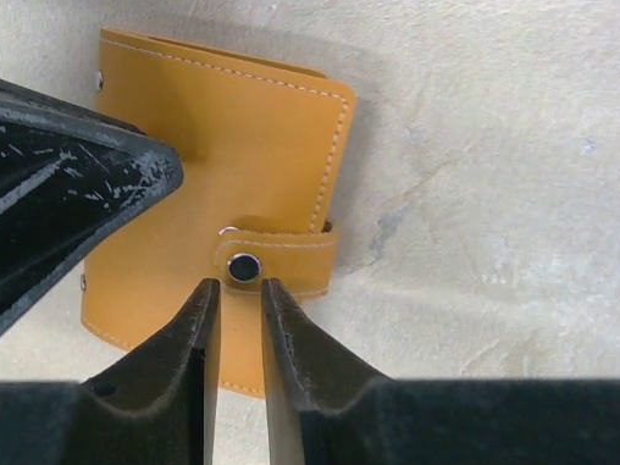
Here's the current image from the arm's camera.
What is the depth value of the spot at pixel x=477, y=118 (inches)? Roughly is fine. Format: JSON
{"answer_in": 6}
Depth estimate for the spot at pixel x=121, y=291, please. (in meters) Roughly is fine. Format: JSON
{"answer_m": 0.17}
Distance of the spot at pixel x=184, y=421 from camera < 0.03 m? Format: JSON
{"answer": false}
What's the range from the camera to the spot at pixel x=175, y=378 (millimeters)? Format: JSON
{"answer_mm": 77}
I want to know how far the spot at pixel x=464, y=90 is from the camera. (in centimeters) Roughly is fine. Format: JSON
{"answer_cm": 15}
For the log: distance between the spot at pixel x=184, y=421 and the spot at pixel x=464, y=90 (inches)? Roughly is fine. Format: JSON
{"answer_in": 5}
